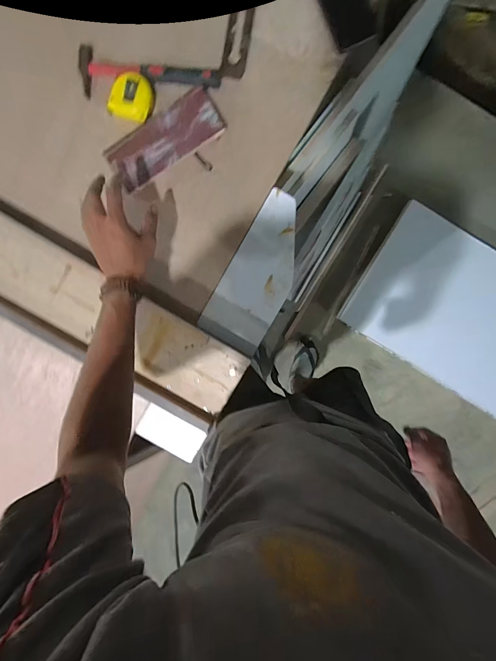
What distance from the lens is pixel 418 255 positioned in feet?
4.969

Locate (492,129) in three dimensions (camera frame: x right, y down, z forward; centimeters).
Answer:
(116.0, -95.6, 154.0)

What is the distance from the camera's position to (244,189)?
0.592 metres

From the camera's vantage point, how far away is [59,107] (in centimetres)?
58.4

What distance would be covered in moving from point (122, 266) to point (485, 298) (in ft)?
5.580

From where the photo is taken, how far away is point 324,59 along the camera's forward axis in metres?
0.564

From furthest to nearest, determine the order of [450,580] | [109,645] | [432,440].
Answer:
[432,440] > [450,580] > [109,645]

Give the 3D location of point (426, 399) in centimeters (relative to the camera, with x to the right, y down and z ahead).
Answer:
(85.0, 33.0, 154.5)

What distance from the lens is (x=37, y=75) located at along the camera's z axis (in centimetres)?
56.7

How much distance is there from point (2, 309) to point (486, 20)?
9.081 feet

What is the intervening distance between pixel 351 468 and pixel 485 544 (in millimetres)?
278

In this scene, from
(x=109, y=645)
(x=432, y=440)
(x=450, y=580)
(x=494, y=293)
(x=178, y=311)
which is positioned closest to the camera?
(x=109, y=645)

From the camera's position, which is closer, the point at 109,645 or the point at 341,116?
the point at 109,645

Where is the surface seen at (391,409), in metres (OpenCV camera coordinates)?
(0.694, 0.385, 1.574)

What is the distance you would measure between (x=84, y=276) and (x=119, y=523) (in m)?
0.462

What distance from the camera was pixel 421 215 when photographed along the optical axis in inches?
56.20

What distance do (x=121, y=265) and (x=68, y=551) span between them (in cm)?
34.2

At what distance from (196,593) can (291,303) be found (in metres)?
1.326

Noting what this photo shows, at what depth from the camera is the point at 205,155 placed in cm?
56.7

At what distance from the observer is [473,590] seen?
0.212m

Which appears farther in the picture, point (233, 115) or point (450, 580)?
point (233, 115)

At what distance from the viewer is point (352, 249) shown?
1.423m

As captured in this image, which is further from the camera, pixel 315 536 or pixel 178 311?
pixel 178 311
